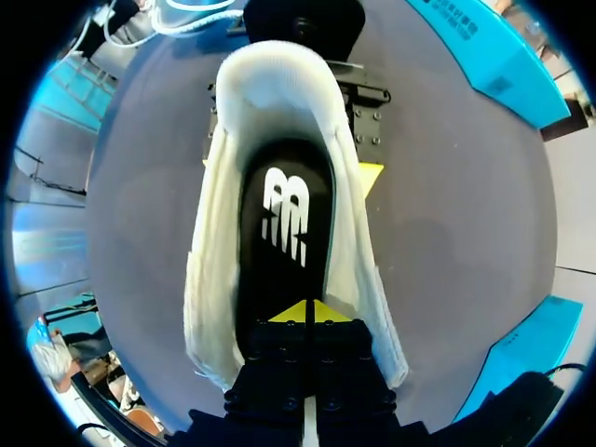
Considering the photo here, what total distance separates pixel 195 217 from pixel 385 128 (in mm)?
198

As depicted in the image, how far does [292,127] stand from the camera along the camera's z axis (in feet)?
0.315

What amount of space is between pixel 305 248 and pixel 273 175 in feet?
0.163

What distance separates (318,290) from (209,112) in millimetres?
200

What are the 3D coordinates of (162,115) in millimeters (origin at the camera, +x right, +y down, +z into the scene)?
(-181, -138, 157)

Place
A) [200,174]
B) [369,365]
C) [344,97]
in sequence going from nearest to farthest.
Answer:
[369,365]
[344,97]
[200,174]

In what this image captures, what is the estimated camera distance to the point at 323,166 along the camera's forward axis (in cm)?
11.9

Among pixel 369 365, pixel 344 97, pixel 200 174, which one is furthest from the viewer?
pixel 200 174

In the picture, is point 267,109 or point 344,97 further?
point 344,97

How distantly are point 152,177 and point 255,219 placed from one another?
0.503 ft

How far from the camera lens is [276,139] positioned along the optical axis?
107 millimetres

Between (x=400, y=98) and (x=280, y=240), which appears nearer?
(x=280, y=240)

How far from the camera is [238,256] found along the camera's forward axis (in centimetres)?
12.0

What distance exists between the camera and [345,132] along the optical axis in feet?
0.238

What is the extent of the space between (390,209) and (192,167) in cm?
19.0

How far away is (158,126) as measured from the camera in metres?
0.157

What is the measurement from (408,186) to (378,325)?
0.132m

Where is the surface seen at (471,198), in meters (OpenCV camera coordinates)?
(0.179, -0.034, 0.163)

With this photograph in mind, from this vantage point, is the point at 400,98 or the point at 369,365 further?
the point at 400,98

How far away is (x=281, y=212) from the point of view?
0.392 feet

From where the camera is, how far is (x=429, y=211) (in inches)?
6.39

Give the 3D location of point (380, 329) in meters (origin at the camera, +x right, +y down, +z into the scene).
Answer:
(0.031, 0.045, 0.076)

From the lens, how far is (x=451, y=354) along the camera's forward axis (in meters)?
0.164
